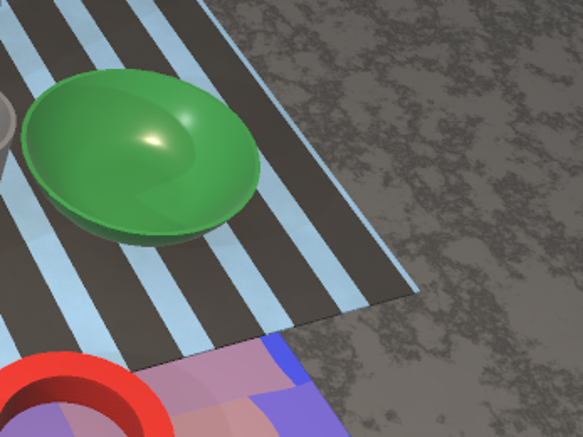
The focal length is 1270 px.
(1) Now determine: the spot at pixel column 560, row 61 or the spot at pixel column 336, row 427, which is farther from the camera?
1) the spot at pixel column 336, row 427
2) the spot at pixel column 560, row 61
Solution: 2
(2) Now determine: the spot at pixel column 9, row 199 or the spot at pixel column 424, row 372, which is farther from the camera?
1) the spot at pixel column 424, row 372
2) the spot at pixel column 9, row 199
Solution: 1
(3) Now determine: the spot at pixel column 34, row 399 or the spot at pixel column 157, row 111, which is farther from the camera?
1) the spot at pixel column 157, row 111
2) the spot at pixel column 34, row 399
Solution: 1
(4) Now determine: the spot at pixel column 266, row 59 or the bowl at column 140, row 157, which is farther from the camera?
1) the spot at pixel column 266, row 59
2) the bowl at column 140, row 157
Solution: 1
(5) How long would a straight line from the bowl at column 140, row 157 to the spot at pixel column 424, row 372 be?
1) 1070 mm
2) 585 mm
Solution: 1
